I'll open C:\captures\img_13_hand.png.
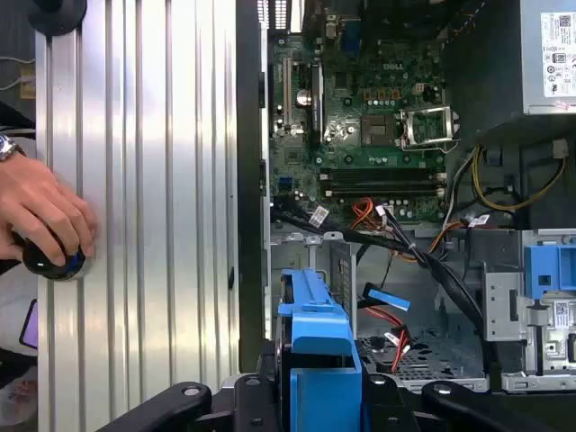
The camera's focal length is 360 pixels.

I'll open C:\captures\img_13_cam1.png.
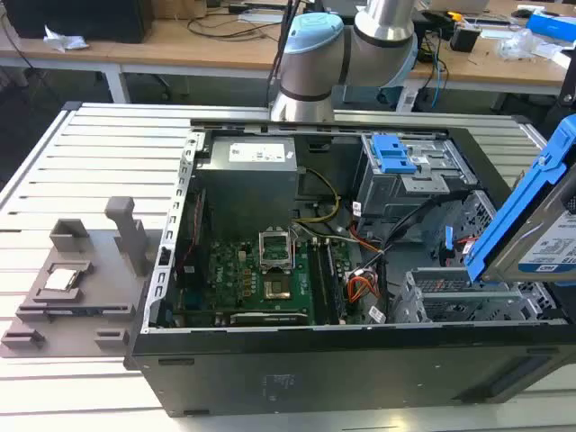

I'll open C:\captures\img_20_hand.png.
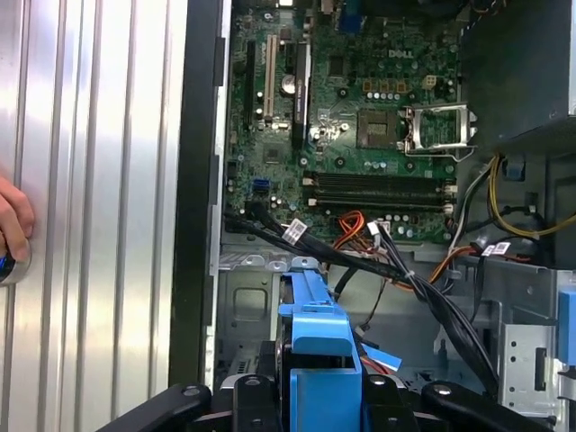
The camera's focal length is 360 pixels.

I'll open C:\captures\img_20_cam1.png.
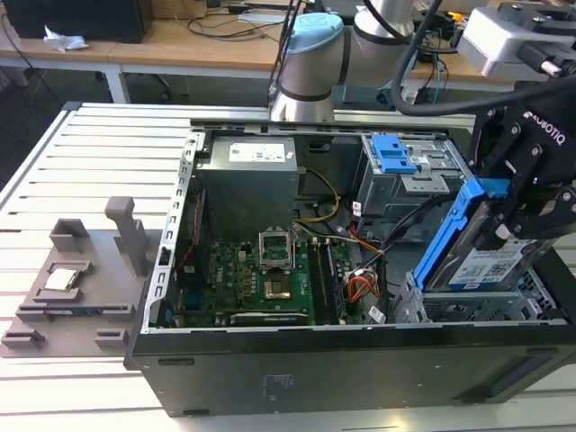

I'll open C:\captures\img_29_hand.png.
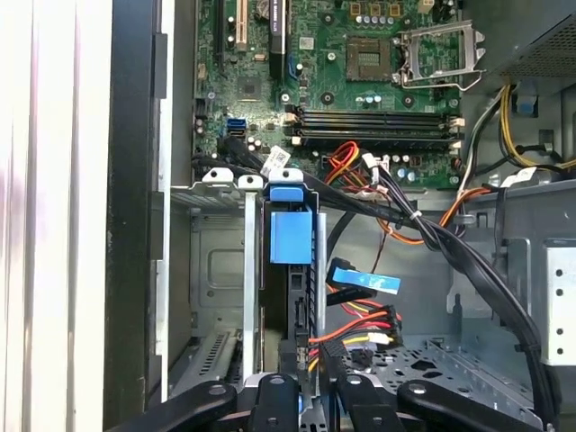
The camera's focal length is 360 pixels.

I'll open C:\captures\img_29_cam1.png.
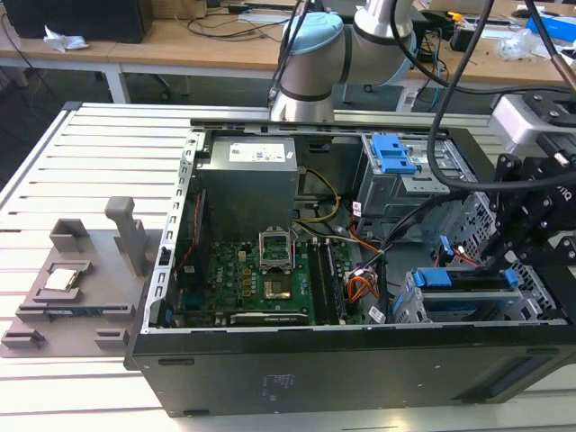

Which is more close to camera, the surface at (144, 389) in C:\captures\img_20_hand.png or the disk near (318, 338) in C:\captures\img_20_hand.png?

The disk near (318, 338) in C:\captures\img_20_hand.png

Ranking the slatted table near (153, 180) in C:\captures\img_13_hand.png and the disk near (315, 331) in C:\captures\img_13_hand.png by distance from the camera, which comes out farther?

The slatted table

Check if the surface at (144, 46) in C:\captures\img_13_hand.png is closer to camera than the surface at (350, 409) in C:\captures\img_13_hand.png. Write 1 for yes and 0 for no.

0

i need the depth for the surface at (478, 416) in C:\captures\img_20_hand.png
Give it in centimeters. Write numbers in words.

Ten centimetres

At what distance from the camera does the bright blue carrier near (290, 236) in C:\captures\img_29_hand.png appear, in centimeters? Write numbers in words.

Eighteen centimetres

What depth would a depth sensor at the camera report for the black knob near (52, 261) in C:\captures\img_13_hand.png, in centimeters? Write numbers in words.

Forty-one centimetres

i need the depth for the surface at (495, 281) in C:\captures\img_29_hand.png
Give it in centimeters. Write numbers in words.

Twenty-three centimetres

